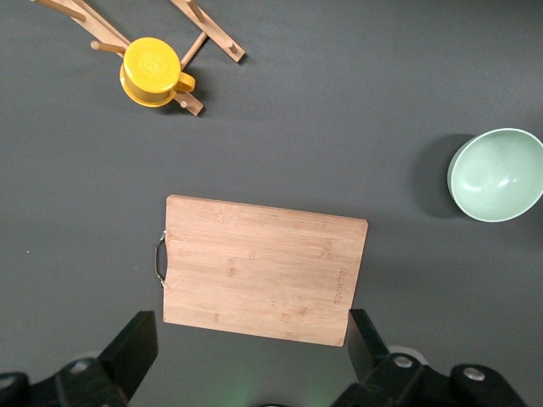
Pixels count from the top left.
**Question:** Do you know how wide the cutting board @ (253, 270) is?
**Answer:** 12.9 inches

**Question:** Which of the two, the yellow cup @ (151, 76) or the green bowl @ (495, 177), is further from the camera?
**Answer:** the green bowl

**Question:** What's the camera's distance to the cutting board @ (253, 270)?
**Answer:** 22.2 inches

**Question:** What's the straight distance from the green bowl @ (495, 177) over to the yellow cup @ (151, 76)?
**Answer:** 20.4 inches

